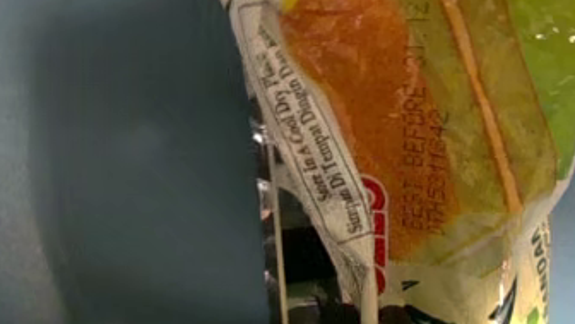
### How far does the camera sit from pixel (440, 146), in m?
0.078

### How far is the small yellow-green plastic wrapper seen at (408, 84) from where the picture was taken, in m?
0.078

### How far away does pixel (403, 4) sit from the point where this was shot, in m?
0.077

